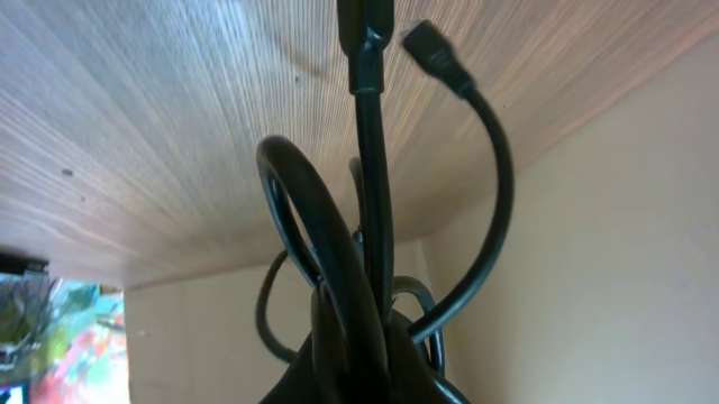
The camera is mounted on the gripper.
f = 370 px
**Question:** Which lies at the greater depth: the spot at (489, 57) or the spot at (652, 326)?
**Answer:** the spot at (652, 326)

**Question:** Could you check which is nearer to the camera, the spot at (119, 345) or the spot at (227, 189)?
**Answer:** the spot at (227, 189)

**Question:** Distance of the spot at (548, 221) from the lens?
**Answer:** around 534 millimetres

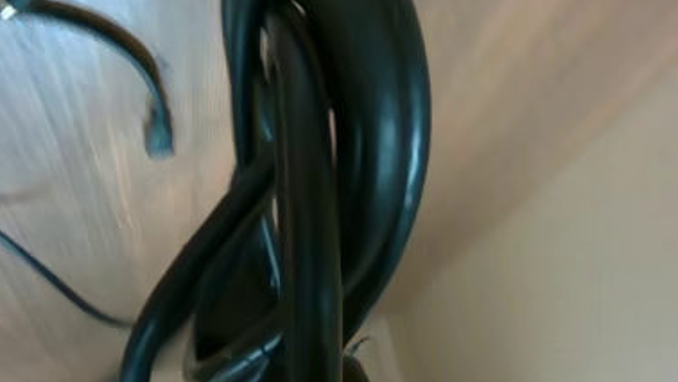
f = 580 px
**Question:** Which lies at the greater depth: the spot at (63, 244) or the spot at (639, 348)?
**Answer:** the spot at (639, 348)

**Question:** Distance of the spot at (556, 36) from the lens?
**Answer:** around 340 millimetres

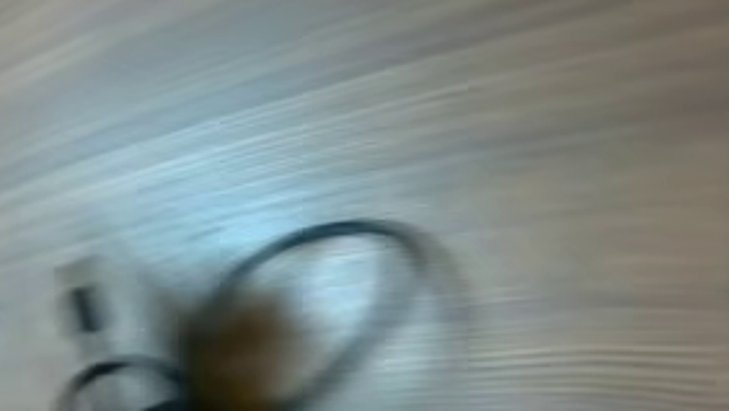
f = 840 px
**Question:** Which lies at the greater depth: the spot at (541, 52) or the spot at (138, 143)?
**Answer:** the spot at (138, 143)

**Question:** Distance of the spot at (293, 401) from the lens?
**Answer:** around 350 millimetres

